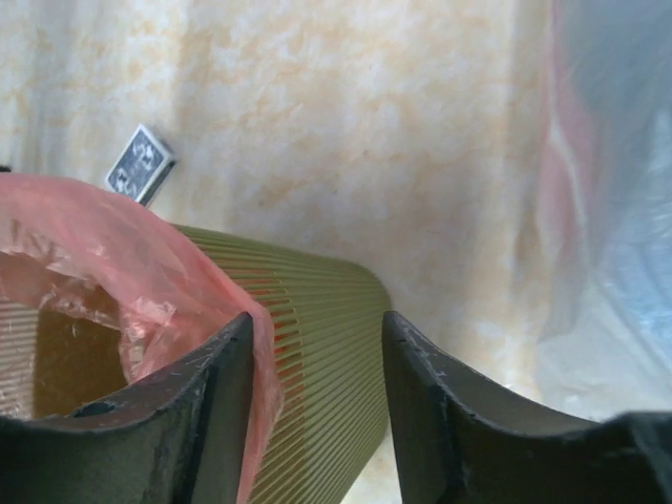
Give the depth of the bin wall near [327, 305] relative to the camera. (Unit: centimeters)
28.8
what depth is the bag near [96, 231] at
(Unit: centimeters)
14.9
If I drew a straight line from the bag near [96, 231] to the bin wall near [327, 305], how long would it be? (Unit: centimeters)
16.3
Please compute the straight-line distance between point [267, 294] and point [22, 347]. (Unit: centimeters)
20.9
